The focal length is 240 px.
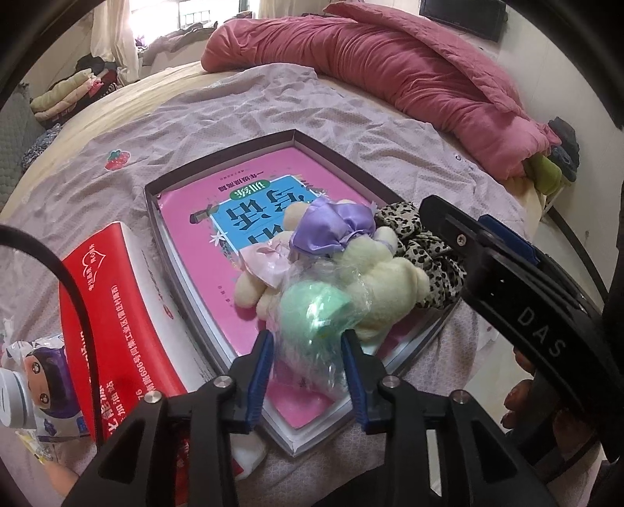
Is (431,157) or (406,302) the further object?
(431,157)

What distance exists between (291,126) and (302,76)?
1.177ft

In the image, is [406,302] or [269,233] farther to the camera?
[269,233]

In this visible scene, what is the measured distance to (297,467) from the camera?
5.10 inches

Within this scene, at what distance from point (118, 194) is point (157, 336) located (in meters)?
0.305

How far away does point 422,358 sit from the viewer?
6.89 inches

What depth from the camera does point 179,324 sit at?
13.6 cm

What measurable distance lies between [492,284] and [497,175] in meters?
0.486

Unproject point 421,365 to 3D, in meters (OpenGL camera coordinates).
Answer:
(0.093, -0.077, -0.172)

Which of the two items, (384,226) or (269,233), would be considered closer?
(384,226)

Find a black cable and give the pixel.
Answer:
[78,296]

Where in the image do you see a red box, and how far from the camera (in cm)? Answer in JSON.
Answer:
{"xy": [116, 312], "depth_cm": 9.5}

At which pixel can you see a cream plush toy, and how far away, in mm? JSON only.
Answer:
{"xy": [382, 281], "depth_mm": 140}

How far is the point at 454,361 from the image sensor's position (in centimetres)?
18.3

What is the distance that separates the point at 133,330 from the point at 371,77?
2.449ft

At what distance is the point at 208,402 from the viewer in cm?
6.5

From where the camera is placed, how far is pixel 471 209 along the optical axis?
0.888ft

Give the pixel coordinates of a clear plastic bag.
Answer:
[316,307]

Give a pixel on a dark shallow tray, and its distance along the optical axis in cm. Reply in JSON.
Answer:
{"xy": [233, 150], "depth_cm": 27.7}

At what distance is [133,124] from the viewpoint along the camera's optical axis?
1.215ft

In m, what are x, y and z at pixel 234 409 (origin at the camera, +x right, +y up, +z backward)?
(-0.025, -0.046, -0.068)

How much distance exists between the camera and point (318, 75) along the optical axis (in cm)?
64.5

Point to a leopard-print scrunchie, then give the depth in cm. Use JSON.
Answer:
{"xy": [433, 257], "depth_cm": 17.3}
